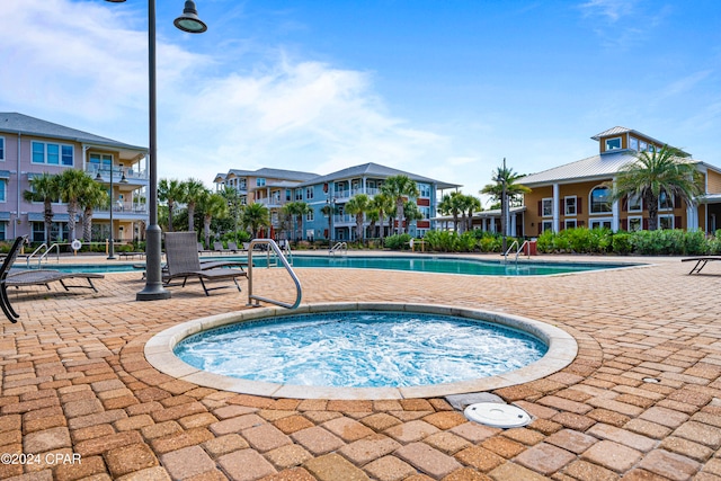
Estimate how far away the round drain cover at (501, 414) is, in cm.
232.4
